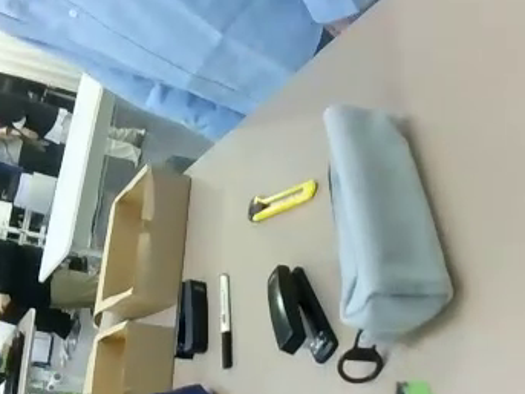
**Would a 12 cm slot accommodate the light blue pouch widthwise?**
Yes

